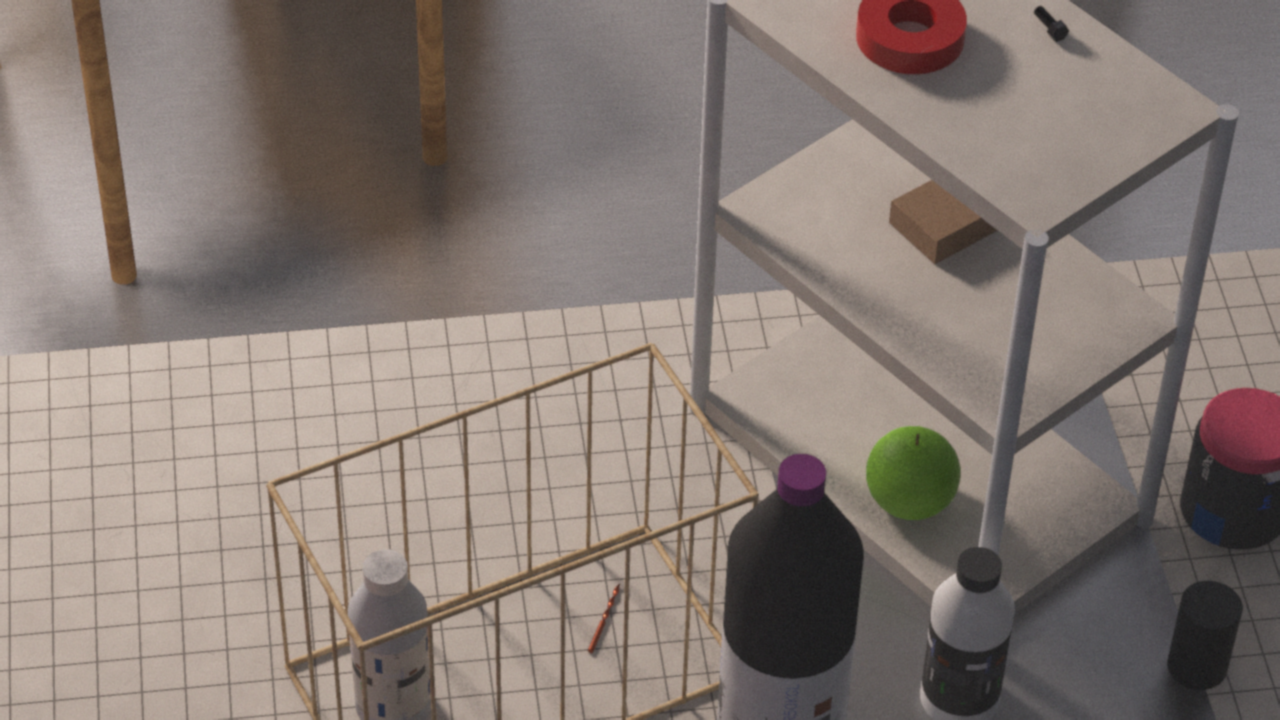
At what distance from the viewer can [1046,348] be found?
2.25 m

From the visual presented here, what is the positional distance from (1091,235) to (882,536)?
1298 millimetres

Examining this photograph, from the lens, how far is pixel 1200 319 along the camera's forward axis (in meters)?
2.57

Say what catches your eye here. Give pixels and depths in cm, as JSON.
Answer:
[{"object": "box", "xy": [936, 221], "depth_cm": 229.4}, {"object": "jar", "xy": [1235, 470], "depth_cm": 234.8}]

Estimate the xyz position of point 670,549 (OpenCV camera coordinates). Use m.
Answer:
(0.022, 0.139, 2.399)

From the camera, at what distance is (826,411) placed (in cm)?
246.8

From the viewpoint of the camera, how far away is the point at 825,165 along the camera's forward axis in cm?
236.4

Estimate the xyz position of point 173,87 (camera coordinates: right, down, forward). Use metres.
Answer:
(-0.535, -0.312, 3.749)

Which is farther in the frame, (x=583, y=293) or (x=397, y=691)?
(x=583, y=293)

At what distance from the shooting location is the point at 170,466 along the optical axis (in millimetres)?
2444

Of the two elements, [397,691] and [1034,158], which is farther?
[397,691]

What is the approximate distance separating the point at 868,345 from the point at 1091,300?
6.35 inches

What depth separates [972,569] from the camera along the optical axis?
2198mm

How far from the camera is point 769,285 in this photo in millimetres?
3554

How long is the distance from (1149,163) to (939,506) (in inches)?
15.00

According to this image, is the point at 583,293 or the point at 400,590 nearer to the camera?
the point at 400,590

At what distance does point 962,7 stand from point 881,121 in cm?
10.7

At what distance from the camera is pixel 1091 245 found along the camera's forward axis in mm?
3604
